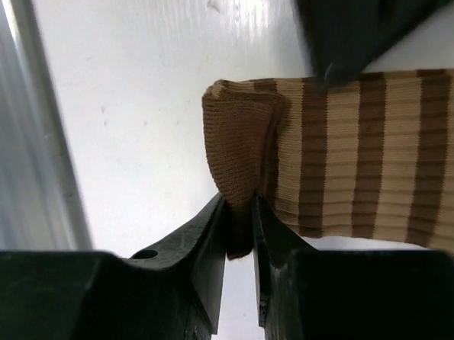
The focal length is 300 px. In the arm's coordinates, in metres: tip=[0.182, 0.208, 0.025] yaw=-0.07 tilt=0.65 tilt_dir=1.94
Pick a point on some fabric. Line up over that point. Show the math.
Fabric: at (378, 157)
Going straight down, the gripper lands at: (239, 198)
Gap right in the image ≈ 0.063 m
Gap up in the image ≈ 0.023 m
Image right, in the arm's axes = (cos(yaw), sin(yaw)) = (cos(-0.07), sin(-0.07)) = (0.998, -0.070)
Image up, in the arm's axes = (-sin(yaw), cos(yaw)) = (0.070, 0.998)
Move = gap right × image right + gap up × image up = 0.063 × (0.998, -0.070) + 0.023 × (0.070, 0.998) = (0.064, 0.019) m
Goal = tip + move = (0.182, 0.208) + (0.064, 0.019) = (0.246, 0.227) m
Length of the move = √(0.064² + 0.019²) = 0.067 m
Lined up already (within 0.02 m)? 0.067 ≥ 0.02, so no
